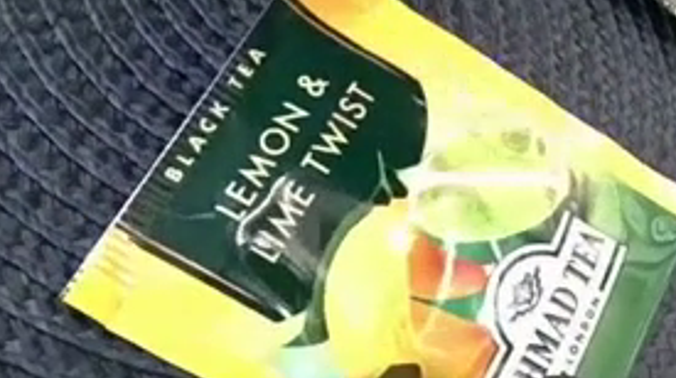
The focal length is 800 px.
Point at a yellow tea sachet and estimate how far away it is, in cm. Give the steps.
Pixel: (384, 219)
Opposite edges: (188, 123), (630, 364)
Size in the image = √((630 - 188)² + (364 - 123)²) = 503 px
Real size ≈ 7.4 cm
Depth = focal length × real size / size in the image = 800 × 7.4 / 503 = 11.8 cm
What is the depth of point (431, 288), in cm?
11.4
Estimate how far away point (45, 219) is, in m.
0.100
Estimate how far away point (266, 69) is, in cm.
11.6
